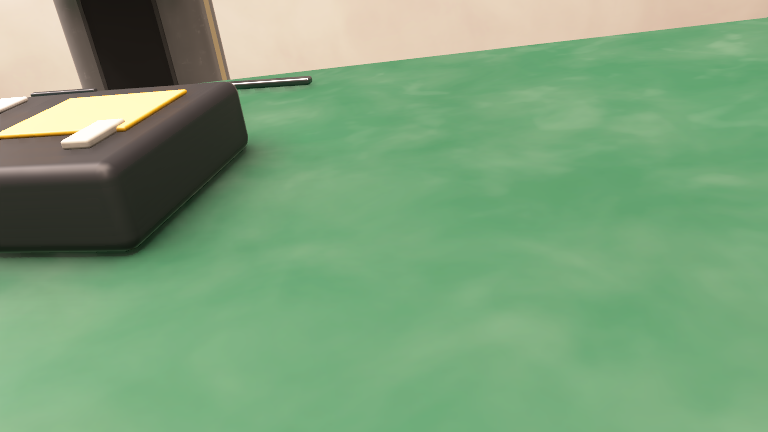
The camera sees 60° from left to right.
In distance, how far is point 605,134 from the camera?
228mm

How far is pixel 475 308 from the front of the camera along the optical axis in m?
0.145

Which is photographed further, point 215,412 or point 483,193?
point 483,193

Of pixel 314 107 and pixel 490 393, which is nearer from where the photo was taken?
pixel 490 393

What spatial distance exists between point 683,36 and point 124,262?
288 millimetres

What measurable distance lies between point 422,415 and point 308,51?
212.7 cm

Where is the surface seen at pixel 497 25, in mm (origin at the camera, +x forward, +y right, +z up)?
(2074, 355, 596)

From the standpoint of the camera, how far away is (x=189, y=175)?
21.9 cm

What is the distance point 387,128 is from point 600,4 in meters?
1.977

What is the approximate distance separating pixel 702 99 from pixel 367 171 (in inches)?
5.08

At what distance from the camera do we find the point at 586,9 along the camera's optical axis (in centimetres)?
203.5

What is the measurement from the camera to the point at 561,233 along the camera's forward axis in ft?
0.557

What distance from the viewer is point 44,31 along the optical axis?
7.161 ft

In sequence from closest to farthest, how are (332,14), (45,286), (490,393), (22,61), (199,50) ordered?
1. (490,393)
2. (45,286)
3. (199,50)
4. (332,14)
5. (22,61)

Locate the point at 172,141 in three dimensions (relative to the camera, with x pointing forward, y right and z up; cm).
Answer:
(20.9, -6.7, 2.4)

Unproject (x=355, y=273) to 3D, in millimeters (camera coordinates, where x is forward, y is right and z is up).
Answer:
(165, -7, -14)

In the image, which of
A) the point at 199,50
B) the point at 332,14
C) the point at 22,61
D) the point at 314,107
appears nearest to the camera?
the point at 314,107

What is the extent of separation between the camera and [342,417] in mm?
120

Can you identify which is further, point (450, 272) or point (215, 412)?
point (450, 272)

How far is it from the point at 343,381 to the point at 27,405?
65mm

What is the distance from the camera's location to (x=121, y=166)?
0.185m

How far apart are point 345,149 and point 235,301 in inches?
4.00

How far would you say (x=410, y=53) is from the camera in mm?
2131
